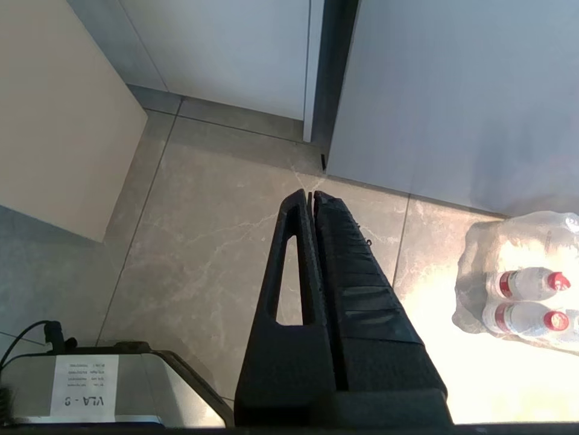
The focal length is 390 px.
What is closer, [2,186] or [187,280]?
[2,186]

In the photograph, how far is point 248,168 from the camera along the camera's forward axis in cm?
92.0

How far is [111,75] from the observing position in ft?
2.50

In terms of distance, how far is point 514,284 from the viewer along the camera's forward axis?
29.46 inches

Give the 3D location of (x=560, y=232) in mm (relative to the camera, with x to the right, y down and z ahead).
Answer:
(484, 26, 697)

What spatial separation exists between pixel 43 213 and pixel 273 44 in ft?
1.65

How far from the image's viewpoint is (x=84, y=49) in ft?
2.22

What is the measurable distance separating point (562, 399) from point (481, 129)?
61.4 centimetres

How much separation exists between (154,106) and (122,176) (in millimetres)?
196

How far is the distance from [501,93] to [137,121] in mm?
750

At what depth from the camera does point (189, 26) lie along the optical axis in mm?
650

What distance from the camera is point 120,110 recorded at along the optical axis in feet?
2.70

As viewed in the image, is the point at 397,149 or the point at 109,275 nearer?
the point at 397,149

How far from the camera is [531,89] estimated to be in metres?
0.49

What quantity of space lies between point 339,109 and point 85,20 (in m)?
0.50

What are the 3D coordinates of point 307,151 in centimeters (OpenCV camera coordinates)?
(4.3, -15.8, 93.0)

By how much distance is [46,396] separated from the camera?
58.7 centimetres

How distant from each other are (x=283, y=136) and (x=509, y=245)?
557mm

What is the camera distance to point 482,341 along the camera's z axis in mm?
826

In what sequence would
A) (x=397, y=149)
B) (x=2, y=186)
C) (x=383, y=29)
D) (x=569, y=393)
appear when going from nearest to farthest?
(x=383, y=29), (x=2, y=186), (x=397, y=149), (x=569, y=393)

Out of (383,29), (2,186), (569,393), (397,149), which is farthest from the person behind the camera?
(569,393)

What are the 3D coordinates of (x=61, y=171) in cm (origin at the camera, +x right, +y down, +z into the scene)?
(-41.9, -8.5, 69.6)

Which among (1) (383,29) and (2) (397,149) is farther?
(2) (397,149)
